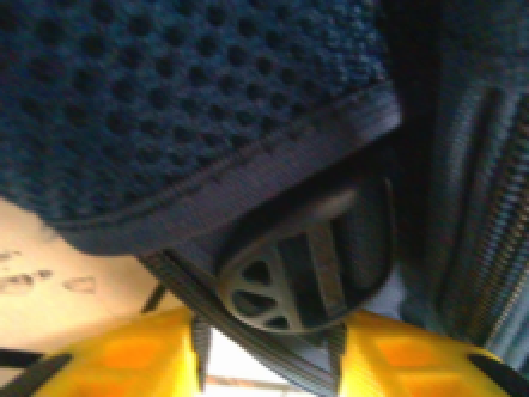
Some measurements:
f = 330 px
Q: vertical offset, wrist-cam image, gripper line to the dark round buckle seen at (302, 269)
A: 3 centimetres up
